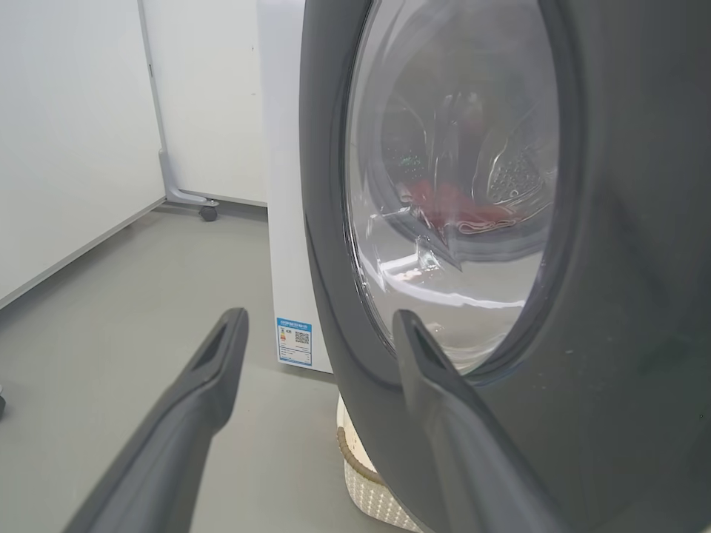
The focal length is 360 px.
How far does the spot at (317, 417) lie from the point of view of this shot? (Unit: millimetres)
604
Which is farther from the spot the photo was taken from, the spot at (104, 81) or the spot at (75, 435)?
spot at (104, 81)
Looking at this photo, what's the depth of the spot at (157, 126)? (Unit: millimetres)
1126
Can you tell me which is farther away, the spot at (295, 250) or the spot at (104, 71)?
spot at (104, 71)
Quick check: how far is the spot at (75, 435) from the spot at (295, 250)? (Unit: millimetres)
466
